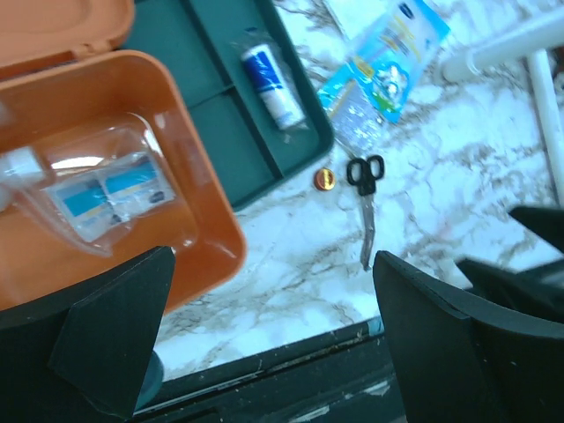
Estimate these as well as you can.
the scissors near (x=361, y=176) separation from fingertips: 11.8 inches
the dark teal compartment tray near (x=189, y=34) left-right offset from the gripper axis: Left by 3.4 inches
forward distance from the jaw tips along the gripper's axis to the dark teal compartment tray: 10.6 inches
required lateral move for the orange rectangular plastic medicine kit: Left
